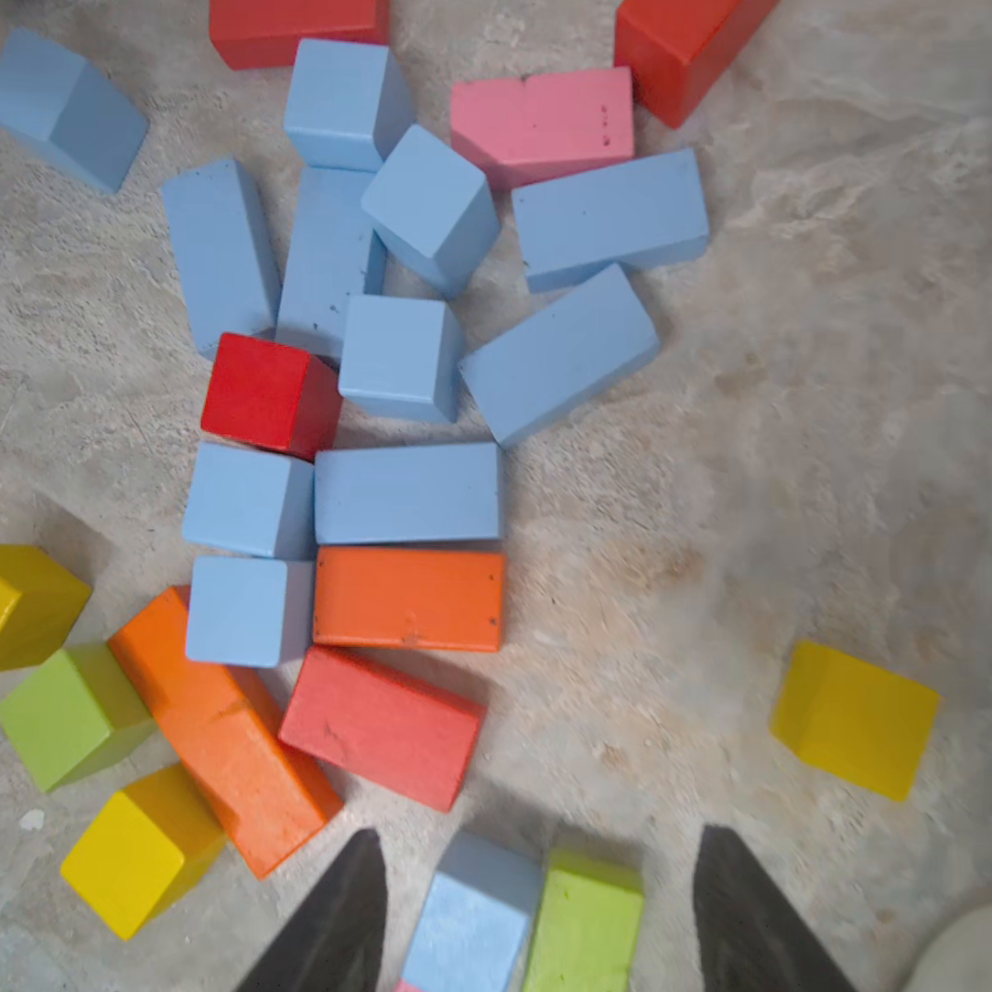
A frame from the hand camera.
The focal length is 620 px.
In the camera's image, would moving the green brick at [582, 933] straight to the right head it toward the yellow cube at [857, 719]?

yes

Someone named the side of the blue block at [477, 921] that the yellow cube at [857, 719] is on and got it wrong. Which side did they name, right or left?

left

